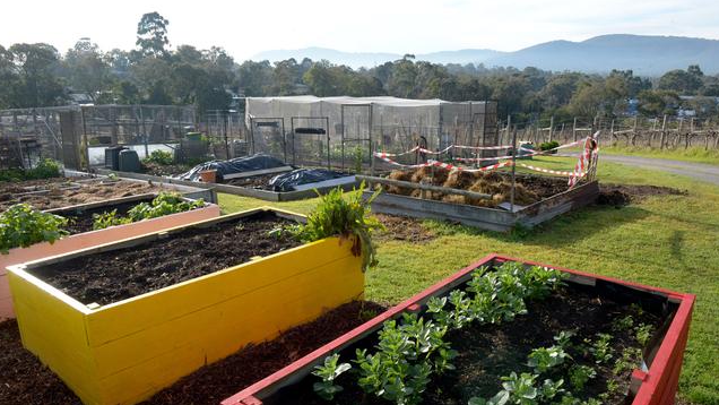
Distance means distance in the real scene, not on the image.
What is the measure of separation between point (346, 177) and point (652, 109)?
48.7m

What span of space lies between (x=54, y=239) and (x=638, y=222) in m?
9.58

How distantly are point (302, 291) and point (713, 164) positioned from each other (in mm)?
21771

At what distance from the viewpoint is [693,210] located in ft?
33.4

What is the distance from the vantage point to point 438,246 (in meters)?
7.63

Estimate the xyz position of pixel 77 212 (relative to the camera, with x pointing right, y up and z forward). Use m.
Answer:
(-4.16, -0.14, 6.95)

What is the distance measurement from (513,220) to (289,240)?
4.81m

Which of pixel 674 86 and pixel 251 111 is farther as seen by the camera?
pixel 674 86

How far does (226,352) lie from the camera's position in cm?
388

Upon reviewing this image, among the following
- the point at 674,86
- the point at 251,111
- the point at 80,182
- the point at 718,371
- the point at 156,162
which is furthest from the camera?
the point at 674,86

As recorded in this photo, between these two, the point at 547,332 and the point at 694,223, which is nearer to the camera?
the point at 547,332

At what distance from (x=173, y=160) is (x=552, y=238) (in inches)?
616

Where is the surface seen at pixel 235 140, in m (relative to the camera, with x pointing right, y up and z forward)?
(-5.85, 2.91, 22.30)

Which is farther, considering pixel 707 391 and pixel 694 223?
pixel 694 223

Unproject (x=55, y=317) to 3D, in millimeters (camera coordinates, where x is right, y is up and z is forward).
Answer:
(-2222, -840, 3452)

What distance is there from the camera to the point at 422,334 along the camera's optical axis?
2796 millimetres

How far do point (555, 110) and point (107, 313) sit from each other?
56.1 m

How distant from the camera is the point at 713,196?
1201 cm

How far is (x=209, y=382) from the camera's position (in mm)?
3575

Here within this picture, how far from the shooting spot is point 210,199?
870cm

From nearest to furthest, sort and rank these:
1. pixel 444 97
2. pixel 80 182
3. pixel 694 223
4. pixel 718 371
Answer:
pixel 718 371 < pixel 694 223 < pixel 80 182 < pixel 444 97

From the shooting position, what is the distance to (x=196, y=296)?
11.9ft

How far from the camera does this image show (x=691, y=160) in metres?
21.4
